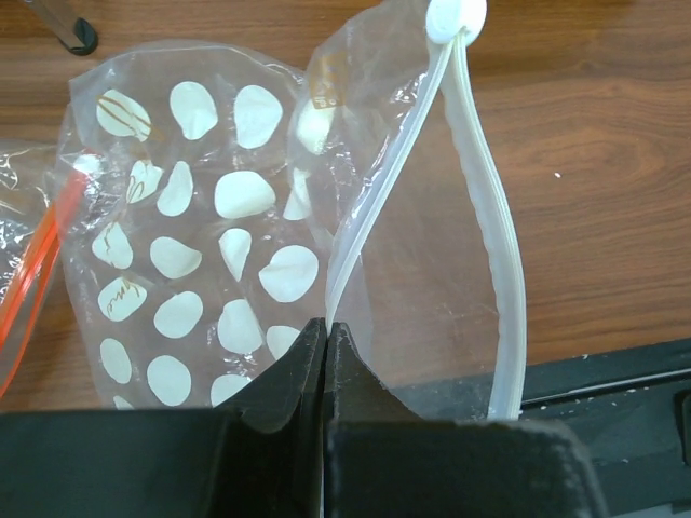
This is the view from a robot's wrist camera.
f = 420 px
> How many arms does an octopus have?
An octopus has eight arms.
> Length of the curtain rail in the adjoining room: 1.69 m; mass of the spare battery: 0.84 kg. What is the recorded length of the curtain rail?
1.69 m
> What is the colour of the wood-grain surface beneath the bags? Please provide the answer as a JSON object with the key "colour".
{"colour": "brown"}
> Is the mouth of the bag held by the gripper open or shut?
Open
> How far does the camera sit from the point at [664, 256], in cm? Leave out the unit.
38.5
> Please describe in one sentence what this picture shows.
A dark gripper holds the edge of a clear plastic zip-top bag with white spots above a brown wood-grain surface, with part of another clear bag visible at the left.
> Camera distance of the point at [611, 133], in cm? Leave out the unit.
36.8
